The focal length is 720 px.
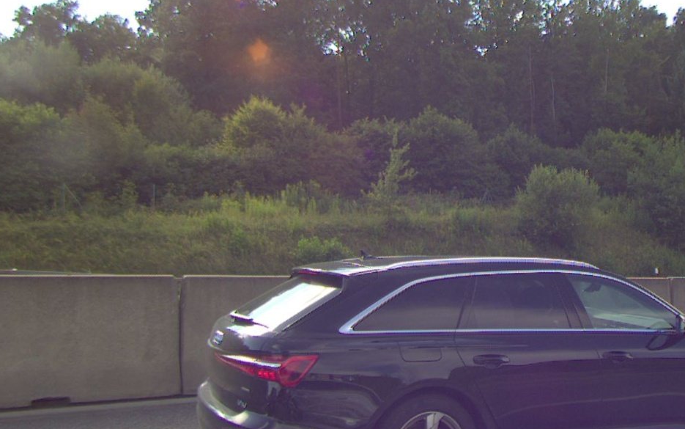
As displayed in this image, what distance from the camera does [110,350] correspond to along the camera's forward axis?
24.4 ft

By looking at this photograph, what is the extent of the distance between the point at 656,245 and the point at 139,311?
37.1 metres

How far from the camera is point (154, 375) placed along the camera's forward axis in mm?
7413

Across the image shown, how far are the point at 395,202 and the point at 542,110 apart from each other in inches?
1630

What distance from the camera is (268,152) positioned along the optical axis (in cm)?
4047

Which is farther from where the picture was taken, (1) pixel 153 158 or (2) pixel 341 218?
(1) pixel 153 158

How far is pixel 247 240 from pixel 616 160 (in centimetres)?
2816

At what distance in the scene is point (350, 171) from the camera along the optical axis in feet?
137

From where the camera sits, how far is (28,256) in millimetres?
26905

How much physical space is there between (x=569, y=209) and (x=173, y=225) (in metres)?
18.8

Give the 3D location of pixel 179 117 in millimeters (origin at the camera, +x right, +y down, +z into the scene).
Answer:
(-11123, -6449, 53625)

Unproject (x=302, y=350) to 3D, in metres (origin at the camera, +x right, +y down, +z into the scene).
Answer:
(-0.20, 0.70, 3.91)

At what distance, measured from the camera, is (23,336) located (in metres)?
7.16

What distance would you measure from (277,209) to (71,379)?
25881 millimetres

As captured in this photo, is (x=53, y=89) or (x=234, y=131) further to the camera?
(x=53, y=89)

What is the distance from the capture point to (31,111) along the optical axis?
37.8 meters

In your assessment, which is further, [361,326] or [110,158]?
[110,158]

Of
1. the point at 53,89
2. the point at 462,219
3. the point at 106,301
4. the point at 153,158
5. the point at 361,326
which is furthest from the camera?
the point at 53,89

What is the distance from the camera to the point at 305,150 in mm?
40745

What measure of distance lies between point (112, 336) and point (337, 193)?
31.5 m

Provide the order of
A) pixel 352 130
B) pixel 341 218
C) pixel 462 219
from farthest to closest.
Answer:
pixel 352 130, pixel 462 219, pixel 341 218

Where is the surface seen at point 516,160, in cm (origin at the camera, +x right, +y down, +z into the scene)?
(1148, -343, 4676)

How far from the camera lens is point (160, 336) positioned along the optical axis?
7556mm
